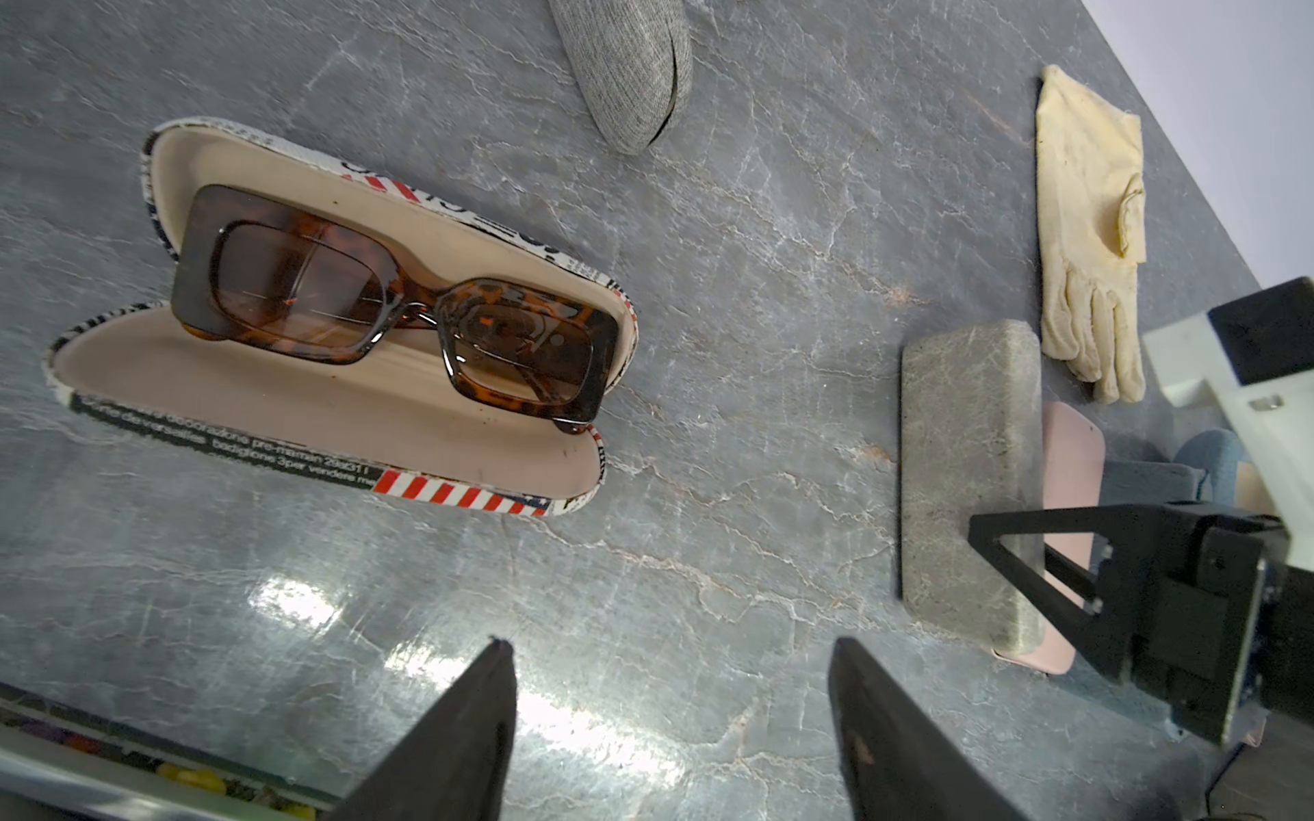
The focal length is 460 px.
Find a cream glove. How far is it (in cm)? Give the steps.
Pixel: (1088, 135)
Edge pixels: (1089, 90), (1094, 382)
Apparent size = sqrt((1094 - 1089)^2 + (382 - 90)^2) = 292 px
Actual size ≈ 23.5 cm
Depth = focal length * actual size / apparent size = 460 * 23.5 / 292 = 37.0 cm
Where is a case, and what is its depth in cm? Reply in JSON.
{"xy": [376, 425], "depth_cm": 16.2}
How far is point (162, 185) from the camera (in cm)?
14.1
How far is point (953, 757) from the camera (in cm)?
6.0
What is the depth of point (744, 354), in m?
0.26
